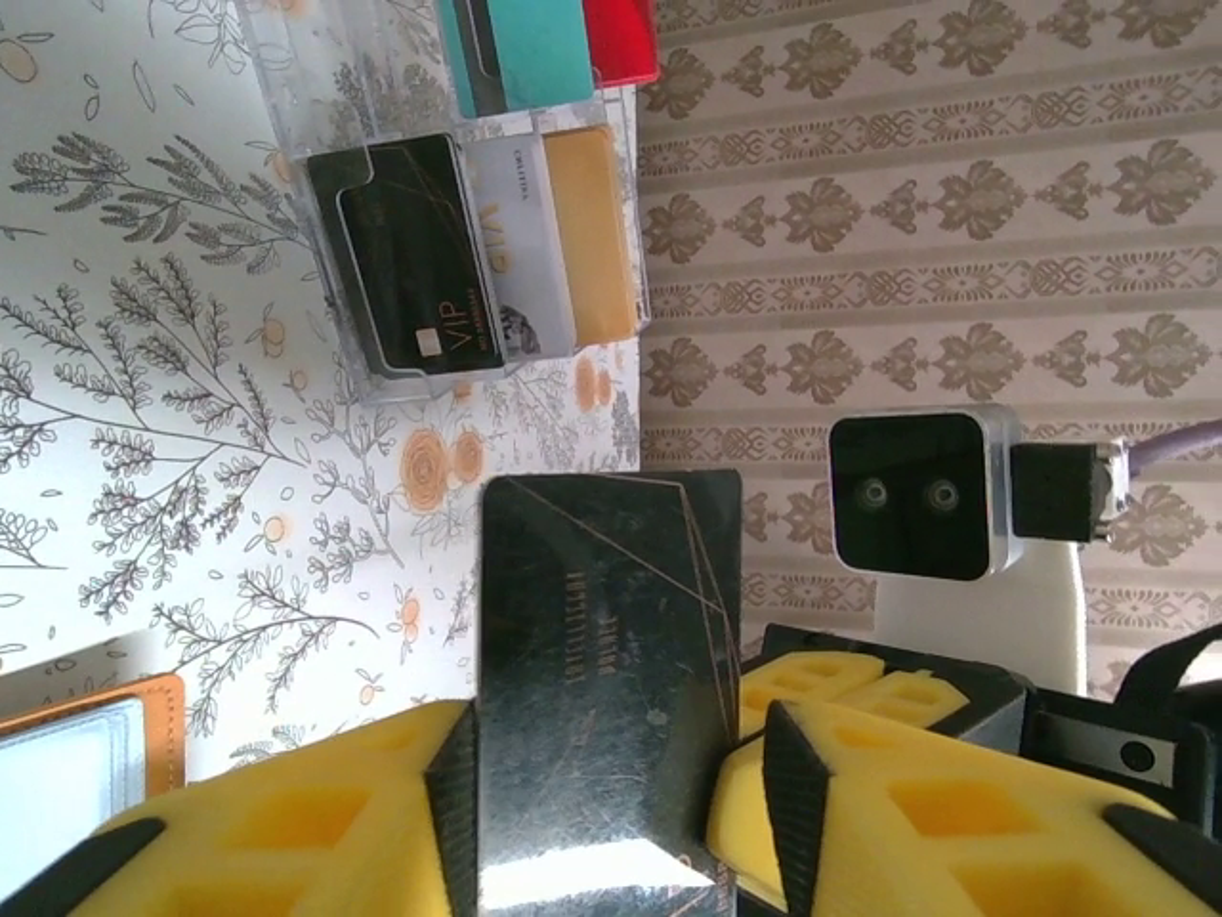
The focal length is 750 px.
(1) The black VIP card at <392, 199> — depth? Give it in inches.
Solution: 11 in.
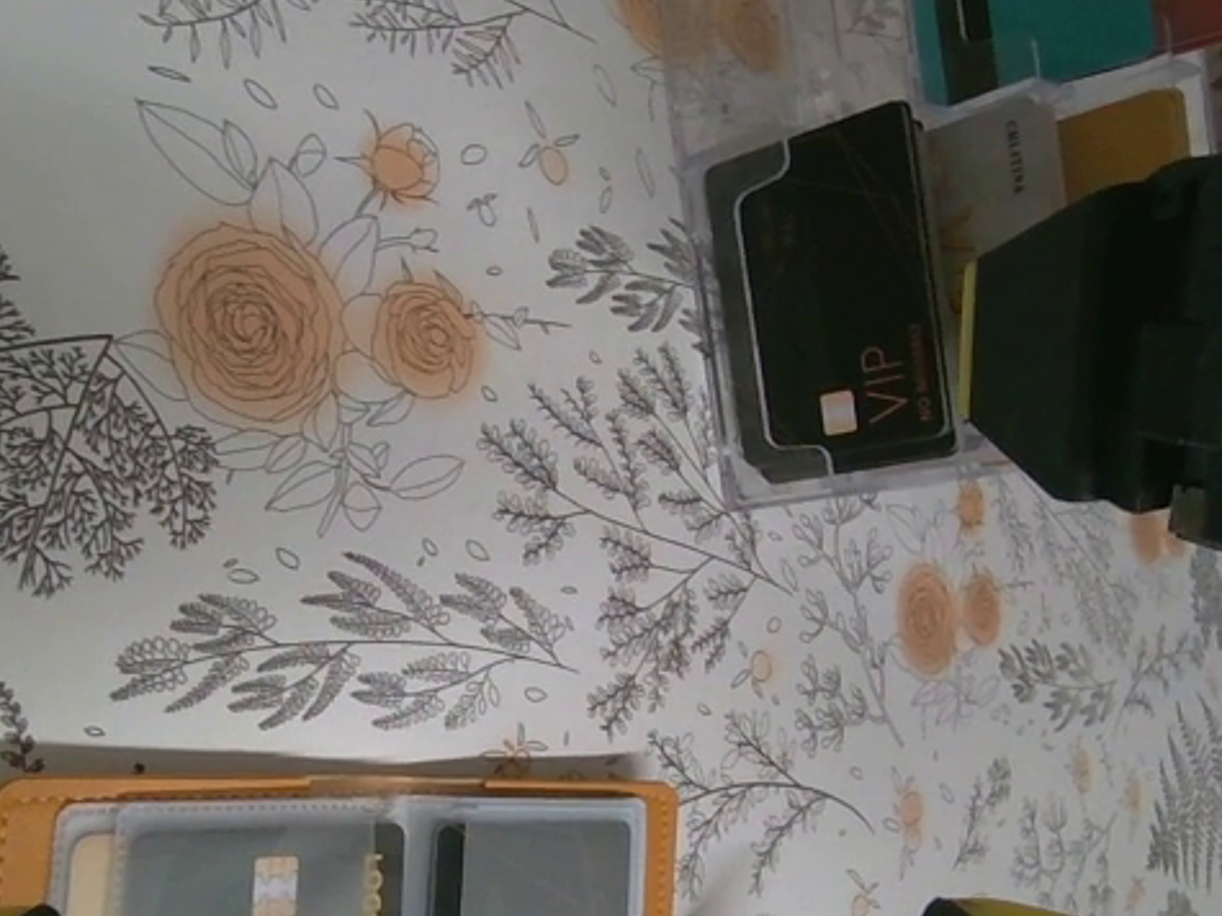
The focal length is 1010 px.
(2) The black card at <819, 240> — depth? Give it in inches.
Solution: 10 in.
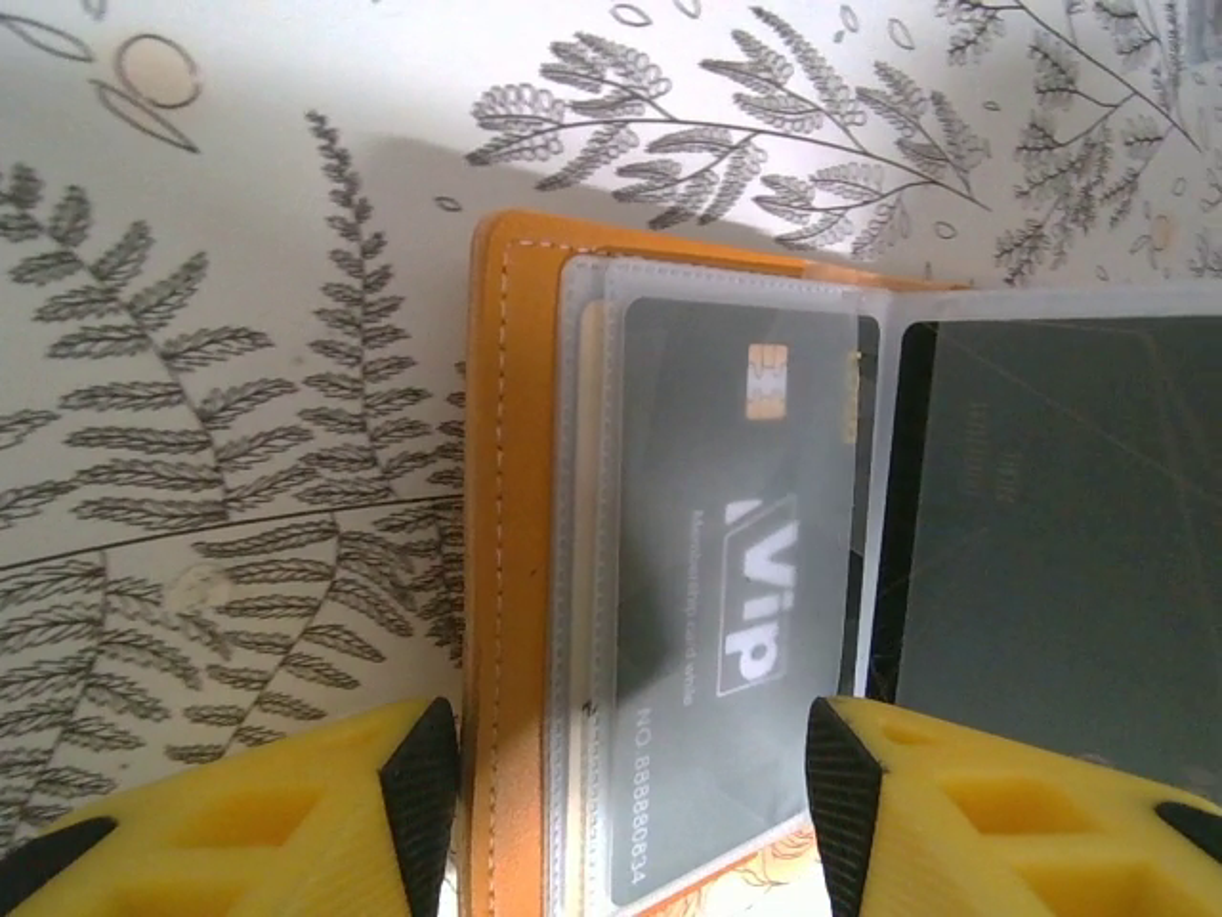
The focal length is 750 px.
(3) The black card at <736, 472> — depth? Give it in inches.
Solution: 4 in.
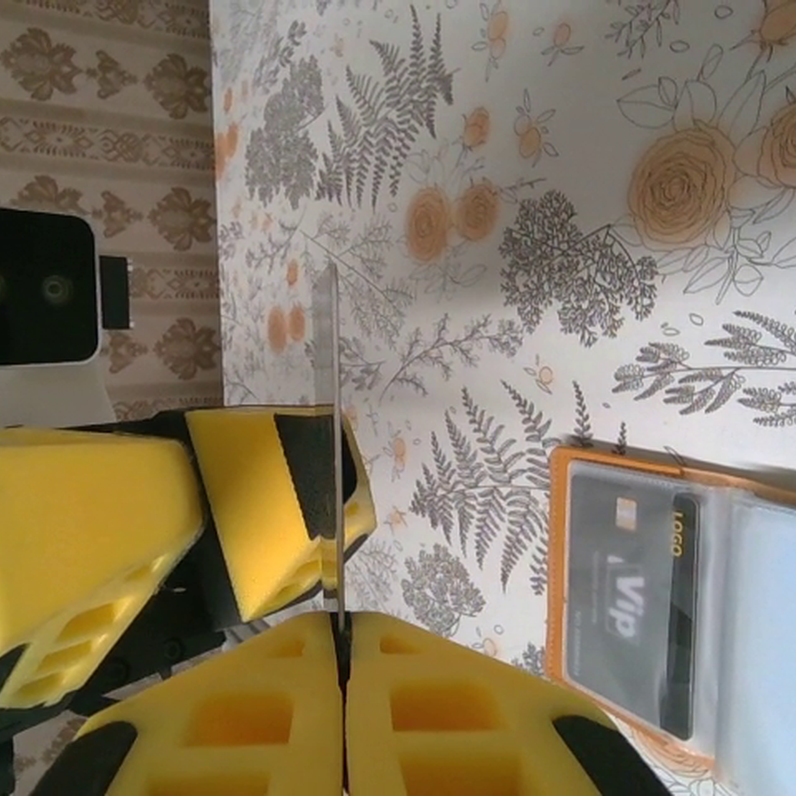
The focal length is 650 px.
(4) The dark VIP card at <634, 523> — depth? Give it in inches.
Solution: 9 in.
